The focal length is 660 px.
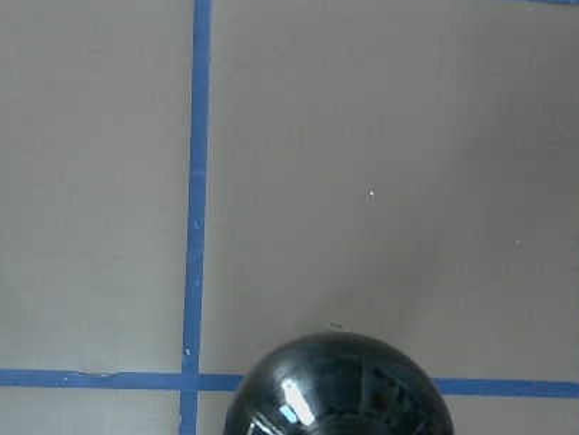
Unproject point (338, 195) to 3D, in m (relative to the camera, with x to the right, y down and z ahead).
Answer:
(0.029, -0.013, 0.394)

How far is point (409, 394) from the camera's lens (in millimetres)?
192

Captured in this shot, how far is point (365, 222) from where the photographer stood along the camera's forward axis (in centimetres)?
39.4

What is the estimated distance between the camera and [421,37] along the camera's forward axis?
0.40 metres

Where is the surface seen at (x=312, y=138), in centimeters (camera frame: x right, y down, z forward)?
(1.4, -4.7, 39.6)

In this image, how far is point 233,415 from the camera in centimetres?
20.5

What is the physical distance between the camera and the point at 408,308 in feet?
1.28

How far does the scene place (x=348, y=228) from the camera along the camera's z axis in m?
0.39

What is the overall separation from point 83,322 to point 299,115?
0.18 metres

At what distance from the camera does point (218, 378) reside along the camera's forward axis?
385 millimetres

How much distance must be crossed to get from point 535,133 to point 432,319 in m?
0.13

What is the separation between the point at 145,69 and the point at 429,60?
0.17 m

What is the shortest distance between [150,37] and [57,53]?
55 millimetres

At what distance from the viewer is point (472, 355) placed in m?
0.39

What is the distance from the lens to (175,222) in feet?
1.28

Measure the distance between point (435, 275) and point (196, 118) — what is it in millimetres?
170

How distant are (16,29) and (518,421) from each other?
1.234ft

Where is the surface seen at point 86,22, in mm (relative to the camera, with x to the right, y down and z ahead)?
(-119, -114, 395)
